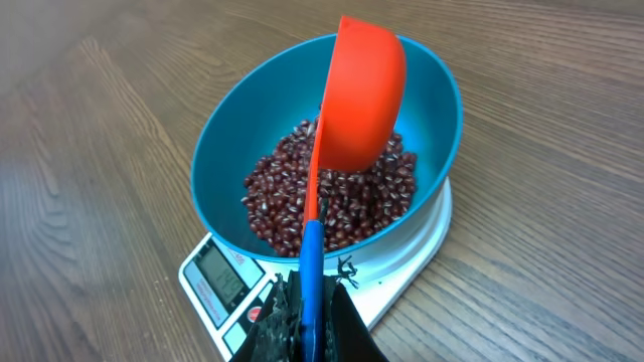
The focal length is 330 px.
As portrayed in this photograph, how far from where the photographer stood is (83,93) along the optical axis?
22.65 inches

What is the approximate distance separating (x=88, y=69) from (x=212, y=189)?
593 mm

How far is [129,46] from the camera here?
61.5 cm

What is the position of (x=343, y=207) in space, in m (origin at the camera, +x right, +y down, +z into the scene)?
(0.016, 0.019, 0.218)

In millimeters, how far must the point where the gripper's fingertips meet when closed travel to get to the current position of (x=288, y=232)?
116

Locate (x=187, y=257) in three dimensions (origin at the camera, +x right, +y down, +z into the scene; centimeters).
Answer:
(-11.6, 6.9, 28.6)

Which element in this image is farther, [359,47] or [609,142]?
[609,142]

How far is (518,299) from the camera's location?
0.667 ft

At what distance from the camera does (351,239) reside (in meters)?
0.203

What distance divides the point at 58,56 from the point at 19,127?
221 millimetres

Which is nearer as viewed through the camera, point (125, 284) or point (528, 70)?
point (528, 70)

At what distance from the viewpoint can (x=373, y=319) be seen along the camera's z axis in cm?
20.6

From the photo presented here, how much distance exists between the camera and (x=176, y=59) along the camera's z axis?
1.714ft

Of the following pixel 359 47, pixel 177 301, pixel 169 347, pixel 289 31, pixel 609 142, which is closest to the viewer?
pixel 359 47

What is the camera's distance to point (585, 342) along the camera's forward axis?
0.182 metres

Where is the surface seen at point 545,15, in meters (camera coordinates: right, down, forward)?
(0.224, -0.162, 0.319)

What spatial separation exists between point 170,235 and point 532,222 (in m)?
0.316

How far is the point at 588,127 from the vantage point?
0.247 m

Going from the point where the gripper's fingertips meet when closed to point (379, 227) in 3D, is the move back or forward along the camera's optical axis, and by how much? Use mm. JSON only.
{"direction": "forward", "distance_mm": 113}

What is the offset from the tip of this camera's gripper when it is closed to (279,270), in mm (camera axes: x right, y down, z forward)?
(-29, 33, 147)

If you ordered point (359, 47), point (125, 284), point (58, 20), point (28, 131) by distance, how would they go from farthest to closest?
point (58, 20) → point (28, 131) → point (125, 284) → point (359, 47)

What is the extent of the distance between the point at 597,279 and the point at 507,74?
18.6 cm

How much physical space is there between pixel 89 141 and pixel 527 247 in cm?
55.6

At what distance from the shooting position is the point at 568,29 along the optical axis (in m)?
0.302

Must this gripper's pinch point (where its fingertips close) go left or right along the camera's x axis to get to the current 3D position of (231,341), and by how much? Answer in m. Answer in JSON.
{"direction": "left", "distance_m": 0.062}

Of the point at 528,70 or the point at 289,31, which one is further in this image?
the point at 289,31

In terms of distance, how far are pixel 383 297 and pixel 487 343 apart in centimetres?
6.6
